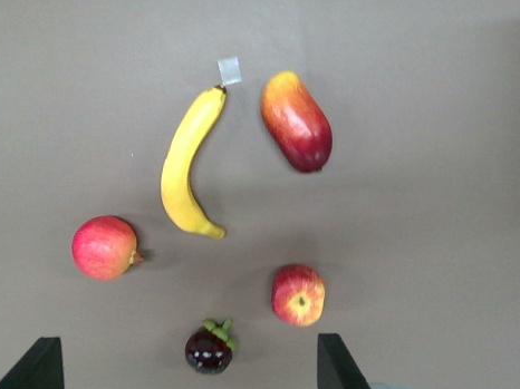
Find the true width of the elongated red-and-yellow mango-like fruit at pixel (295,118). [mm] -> roughly 62 millimetres
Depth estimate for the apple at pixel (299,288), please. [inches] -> roughly 20.1 inches
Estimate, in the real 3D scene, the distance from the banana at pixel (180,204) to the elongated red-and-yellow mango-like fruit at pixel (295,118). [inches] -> roughly 6.7 inches
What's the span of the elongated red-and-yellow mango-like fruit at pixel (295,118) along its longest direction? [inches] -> roughly 4.5 inches
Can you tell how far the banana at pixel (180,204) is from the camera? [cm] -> roughly 52.6 centimetres
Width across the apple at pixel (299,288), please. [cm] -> roughly 6.2 centimetres
